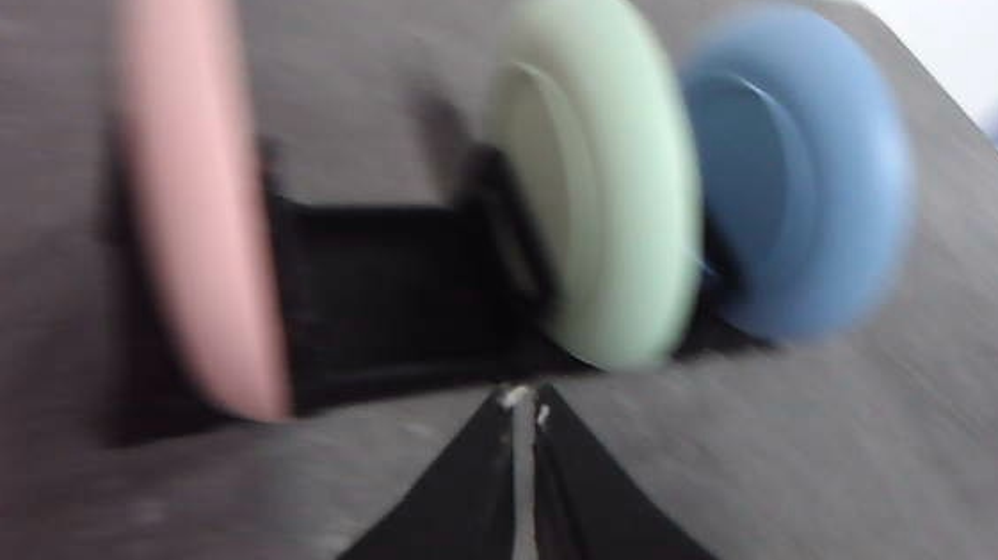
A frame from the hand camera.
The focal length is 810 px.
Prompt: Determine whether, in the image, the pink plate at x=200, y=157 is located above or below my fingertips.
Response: Above

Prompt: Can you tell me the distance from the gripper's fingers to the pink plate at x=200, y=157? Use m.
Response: Around 0.148 metres

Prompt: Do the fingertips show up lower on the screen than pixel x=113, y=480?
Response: No

